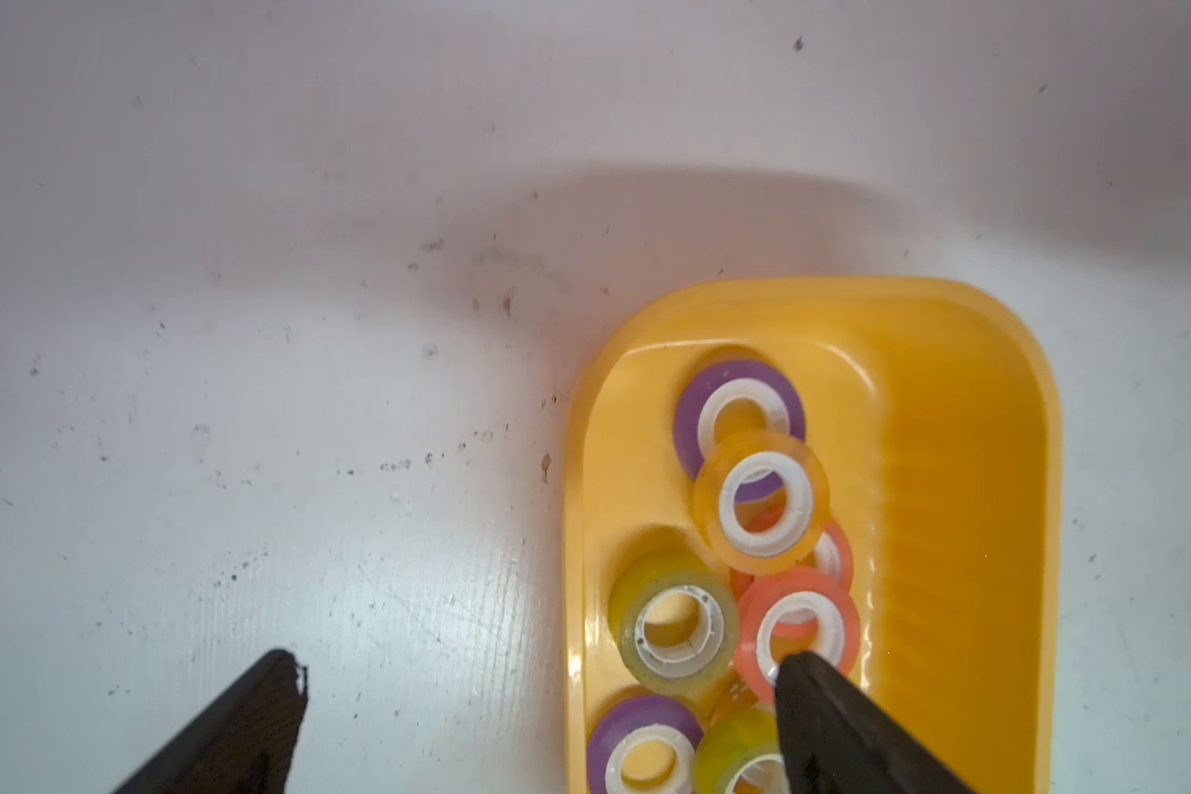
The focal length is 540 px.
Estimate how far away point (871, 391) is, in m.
0.235
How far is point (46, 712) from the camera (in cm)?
20.1
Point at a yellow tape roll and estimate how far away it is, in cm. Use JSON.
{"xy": [680, 668], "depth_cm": 21.7}
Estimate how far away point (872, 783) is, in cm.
7.0
